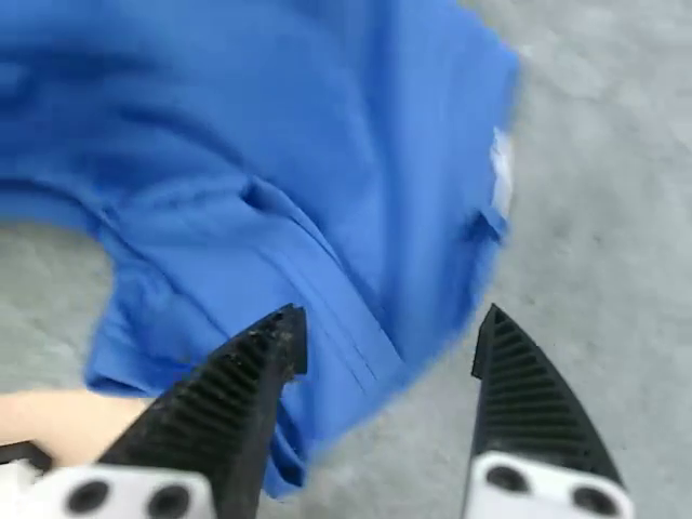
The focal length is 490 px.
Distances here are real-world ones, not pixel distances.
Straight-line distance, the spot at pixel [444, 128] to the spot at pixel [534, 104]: 0.038 m.
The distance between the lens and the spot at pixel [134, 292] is 0.180 m.
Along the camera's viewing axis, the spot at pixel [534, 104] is 0.195 m out.
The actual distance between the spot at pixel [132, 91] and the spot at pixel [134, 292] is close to 0.071 m.
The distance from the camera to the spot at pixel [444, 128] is 0.191 m.
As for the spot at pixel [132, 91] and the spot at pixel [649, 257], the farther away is the spot at pixel [649, 257].
